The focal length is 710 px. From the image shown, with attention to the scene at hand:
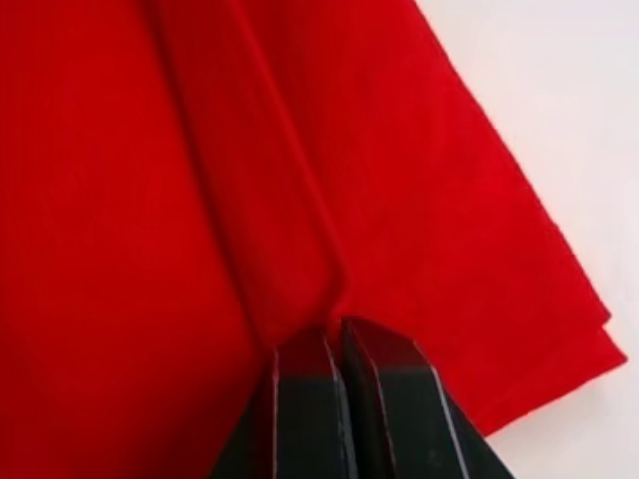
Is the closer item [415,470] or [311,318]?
[415,470]

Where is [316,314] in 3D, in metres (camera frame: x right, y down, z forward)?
(0.000, 0.011, 0.099)

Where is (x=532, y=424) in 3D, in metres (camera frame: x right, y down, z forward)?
(0.031, 0.027, 0.103)

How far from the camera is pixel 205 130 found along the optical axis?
11.1 cm

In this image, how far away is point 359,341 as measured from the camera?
8.0cm

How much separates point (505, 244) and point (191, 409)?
5.5 centimetres

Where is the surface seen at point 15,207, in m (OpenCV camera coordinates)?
(-0.045, -0.005, 0.102)

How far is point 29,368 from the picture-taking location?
92mm

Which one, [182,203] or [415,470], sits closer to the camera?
[415,470]

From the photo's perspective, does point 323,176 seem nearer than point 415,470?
No

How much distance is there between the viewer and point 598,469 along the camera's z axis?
0.348ft

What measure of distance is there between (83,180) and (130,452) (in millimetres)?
41

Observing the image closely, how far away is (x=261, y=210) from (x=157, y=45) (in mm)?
36

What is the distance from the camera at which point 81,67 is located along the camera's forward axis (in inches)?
4.47

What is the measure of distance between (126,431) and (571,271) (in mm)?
72

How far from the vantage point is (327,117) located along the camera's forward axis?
0.374ft

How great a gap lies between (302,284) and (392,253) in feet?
0.050

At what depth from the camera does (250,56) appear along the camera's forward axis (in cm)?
11.5

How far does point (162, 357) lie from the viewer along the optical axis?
3.81 inches

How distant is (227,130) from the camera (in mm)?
110
